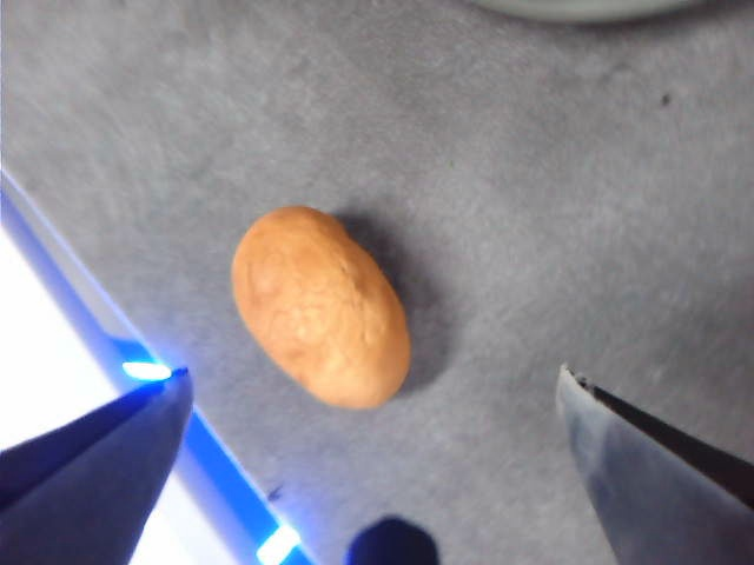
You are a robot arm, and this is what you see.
Seen from the camera, the potato at (x=317, y=303) lies at a depth of 8 inches.
To reach the potato at (x=317, y=303), the hand has to go left.
The blue strip at (x=199, y=465) lies to the gripper's left.
